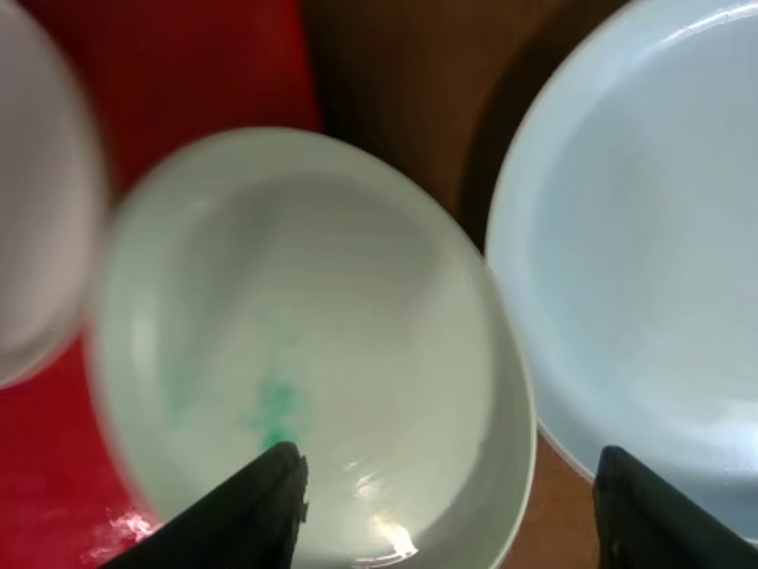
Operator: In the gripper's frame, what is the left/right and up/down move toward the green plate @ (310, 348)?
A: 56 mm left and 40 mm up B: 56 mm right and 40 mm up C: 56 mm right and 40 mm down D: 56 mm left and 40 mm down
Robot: D
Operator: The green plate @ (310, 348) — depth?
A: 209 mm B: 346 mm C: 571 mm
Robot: A
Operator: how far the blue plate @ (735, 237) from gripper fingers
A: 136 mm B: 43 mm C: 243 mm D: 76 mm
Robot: A
